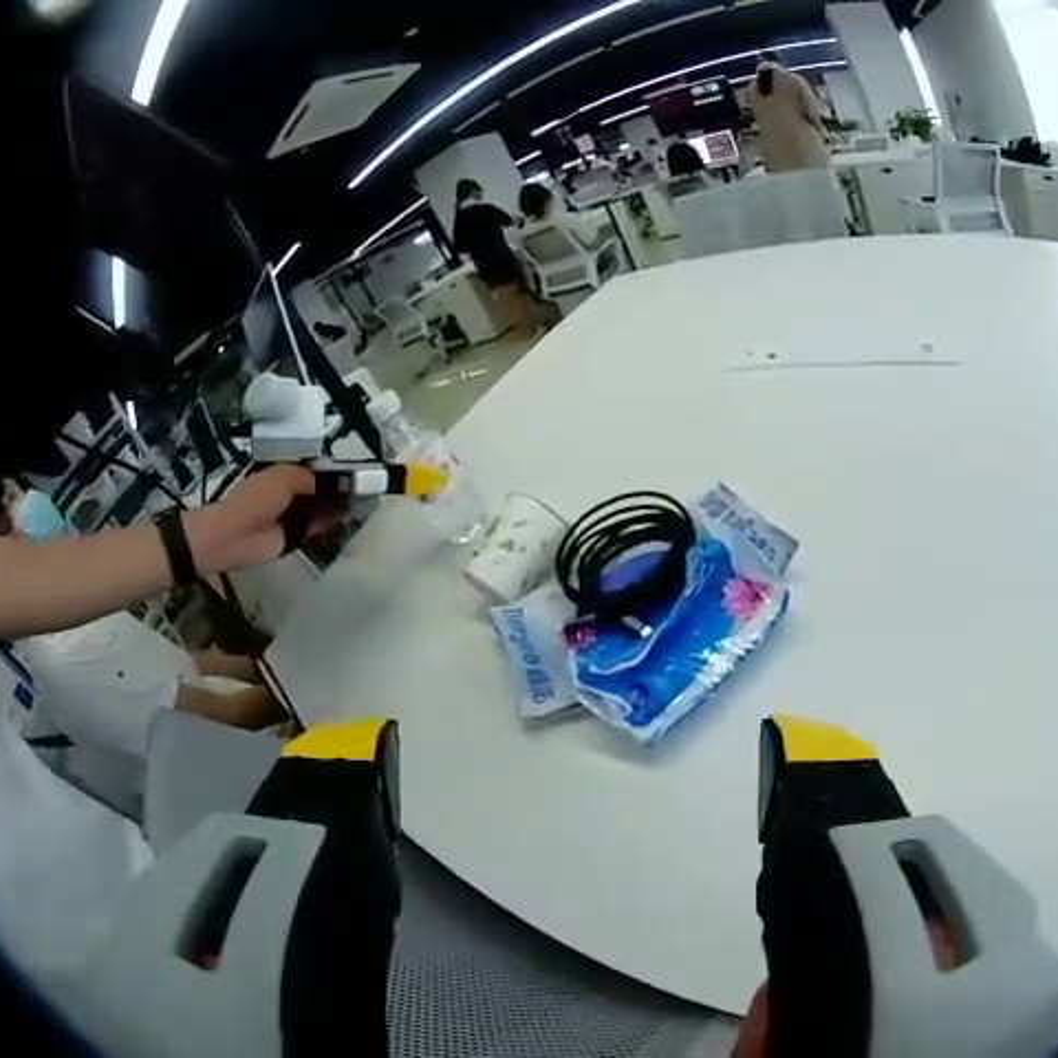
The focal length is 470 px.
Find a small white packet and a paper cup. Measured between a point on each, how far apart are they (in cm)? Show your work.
Small white packet: pixel (527, 627), depth ≈ 34.0 cm
Paper cup: pixel (512, 556), depth ≈ 35.9 cm
Gap in the image plane ≈ 5.3 cm
Depth gap = 35.9 - 34.0 = 1.9 cm
Distance = sqrt(gap in the image plane^2 + depth gap^2) = sqrt(5.3^2 + 1.9^2) = 5.6 cm
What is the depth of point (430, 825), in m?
0.26
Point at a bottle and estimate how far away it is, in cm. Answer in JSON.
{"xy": [459, 512], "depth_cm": 46.3}
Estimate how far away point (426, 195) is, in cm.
408.7
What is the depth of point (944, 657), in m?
0.19
